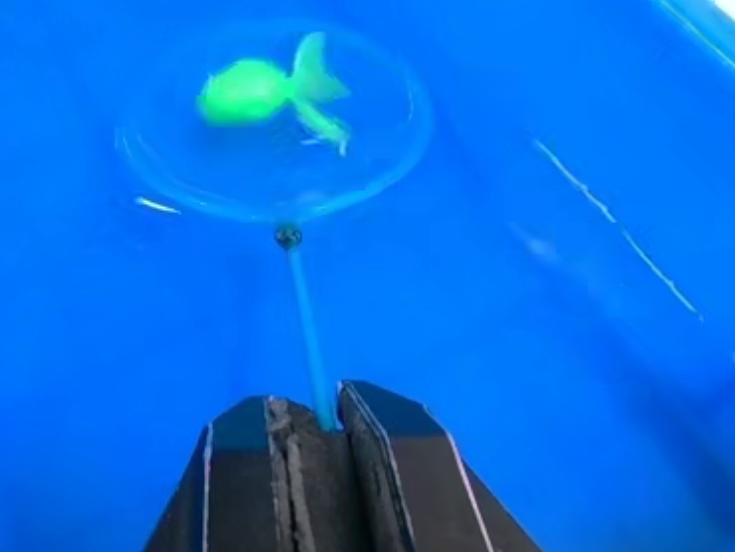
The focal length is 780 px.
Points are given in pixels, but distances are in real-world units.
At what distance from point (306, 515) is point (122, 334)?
0.384 feet

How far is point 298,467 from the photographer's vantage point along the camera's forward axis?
0.072m

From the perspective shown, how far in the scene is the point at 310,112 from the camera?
194 millimetres

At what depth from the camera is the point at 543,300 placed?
0.604 ft

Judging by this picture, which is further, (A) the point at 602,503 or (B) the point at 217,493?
(A) the point at 602,503

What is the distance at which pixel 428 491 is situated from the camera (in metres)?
0.067

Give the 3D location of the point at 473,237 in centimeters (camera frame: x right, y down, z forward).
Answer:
(2.5, -0.9, 19.1)

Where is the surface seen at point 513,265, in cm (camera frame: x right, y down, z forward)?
(3.4, -0.2, 18.8)

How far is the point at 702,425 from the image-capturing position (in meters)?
0.168

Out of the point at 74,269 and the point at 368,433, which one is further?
the point at 74,269

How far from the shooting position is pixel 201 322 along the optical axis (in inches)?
6.83

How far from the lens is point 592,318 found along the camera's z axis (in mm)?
182

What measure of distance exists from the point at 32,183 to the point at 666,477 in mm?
162

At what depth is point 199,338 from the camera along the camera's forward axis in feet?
0.564

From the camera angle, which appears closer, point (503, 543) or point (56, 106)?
point (503, 543)

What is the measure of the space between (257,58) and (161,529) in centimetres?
16.5

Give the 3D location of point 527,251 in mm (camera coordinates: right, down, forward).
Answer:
(37, -6, 190)

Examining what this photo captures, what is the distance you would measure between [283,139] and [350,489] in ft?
0.432

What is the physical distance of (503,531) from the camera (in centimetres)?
6.5

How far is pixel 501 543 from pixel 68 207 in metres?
0.156

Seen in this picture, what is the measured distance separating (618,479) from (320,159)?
0.320ft
